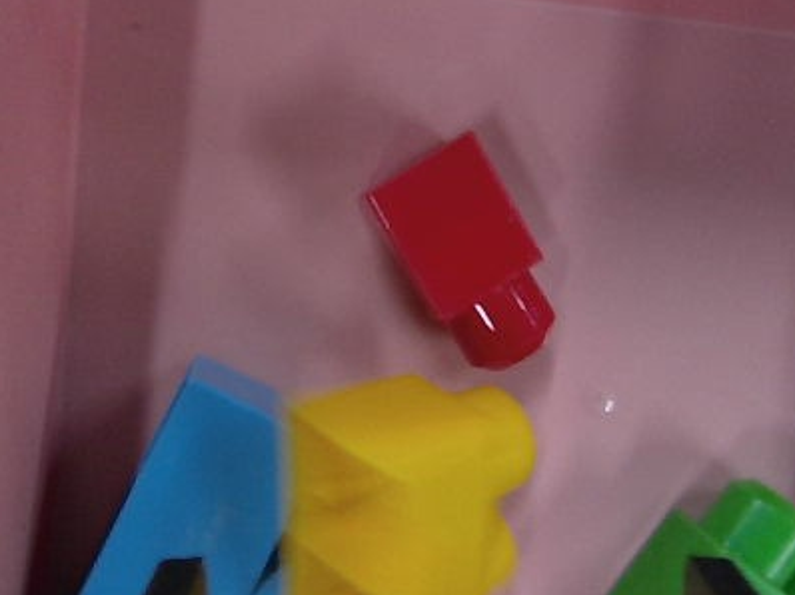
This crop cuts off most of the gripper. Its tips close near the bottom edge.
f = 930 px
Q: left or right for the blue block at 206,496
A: left
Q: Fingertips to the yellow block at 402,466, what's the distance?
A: 0.029 m
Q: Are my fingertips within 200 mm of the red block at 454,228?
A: yep
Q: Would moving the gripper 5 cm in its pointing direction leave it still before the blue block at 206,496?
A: yep
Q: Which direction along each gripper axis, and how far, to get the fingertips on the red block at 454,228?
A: right 0.005 m, up 0.054 m, forward 0.080 m
